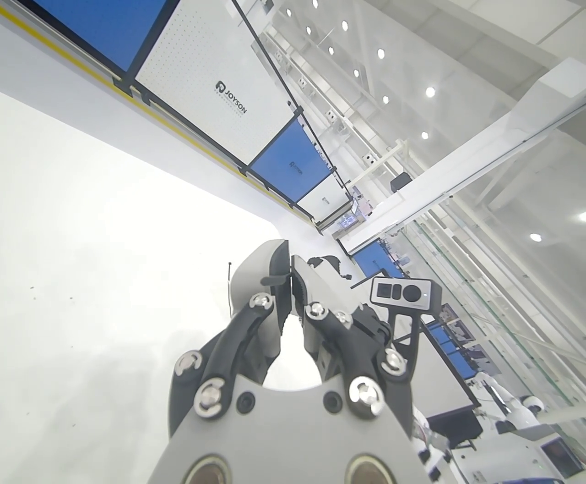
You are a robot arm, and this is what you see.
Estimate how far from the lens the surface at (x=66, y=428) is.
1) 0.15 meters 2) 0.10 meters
1
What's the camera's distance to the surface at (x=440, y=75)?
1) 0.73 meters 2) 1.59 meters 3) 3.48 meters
3
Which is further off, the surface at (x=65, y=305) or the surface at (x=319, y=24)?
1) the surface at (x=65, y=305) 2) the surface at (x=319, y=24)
2
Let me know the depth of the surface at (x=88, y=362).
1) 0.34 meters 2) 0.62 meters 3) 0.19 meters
3
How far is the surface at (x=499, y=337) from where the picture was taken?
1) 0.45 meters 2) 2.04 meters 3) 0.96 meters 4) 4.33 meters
4
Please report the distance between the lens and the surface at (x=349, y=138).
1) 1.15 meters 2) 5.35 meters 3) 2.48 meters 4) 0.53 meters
2
